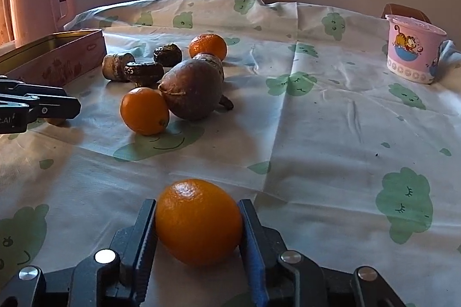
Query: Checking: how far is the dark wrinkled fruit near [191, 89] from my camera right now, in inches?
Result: 7.1
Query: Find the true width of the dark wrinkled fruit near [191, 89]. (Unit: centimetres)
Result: 4.4
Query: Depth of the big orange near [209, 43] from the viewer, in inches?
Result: 11.5
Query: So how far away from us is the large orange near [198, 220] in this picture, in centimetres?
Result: 9.4
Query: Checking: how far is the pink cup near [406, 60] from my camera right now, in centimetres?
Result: 26.6
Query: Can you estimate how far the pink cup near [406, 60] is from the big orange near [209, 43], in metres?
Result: 0.279
